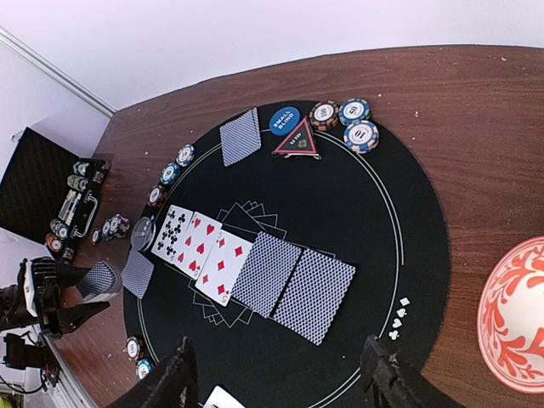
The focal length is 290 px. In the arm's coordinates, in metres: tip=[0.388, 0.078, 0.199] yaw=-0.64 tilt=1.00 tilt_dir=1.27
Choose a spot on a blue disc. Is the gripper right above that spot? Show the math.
Blue disc: pixel (286, 119)
Where the gripper would land: (373, 344)
Gap right in the picture ≈ -0.073 m
Gap up in the picture ≈ 0.294 m
Picture right, in the arm's axes = (cos(yaw), sin(yaw)) = (cos(-0.64), sin(-0.64)) = (0.802, -0.597)
Picture up, in the arm's axes = (-sin(yaw), cos(yaw)) = (0.597, 0.802)
Move = gap right * picture right + gap up * picture up = -0.073 * (0.802, -0.597) + 0.294 * (0.597, 0.802) = (0.117, 0.279) m
Target = tip + move = (0.388, 0.078) + (0.117, 0.279) = (0.505, 0.357) m
Distance to move = sqrt(0.117^2 + 0.279^2) = 0.303 m
Lined up (within 0.02 m)? 0.303 >= 0.02, so no
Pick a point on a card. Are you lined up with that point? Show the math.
Card: pixel (231, 250)
Where the gripper would land: (373, 344)
Gap right in the picture ≈ -0.159 m
Gap up in the picture ≈ 0.121 m
Picture right, in the arm's axes = (cos(yaw), sin(yaw)) = (cos(-0.64), sin(-0.64)) = (0.802, -0.597)
Picture up, in the arm's axes = (-sin(yaw), cos(yaw)) = (0.597, 0.802)
Move = gap right * picture right + gap up * picture up = -0.159 * (0.802, -0.597) + 0.121 * (0.597, 0.802) = (-0.055, 0.192) m
Target = tip + move = (0.388, 0.078) + (-0.055, 0.192) = (0.333, 0.270) m
Distance to move = sqrt((-0.055)^2 + 0.192^2) = 0.200 m
Lined up (within 0.02 m)? 0.200 >= 0.02, so no
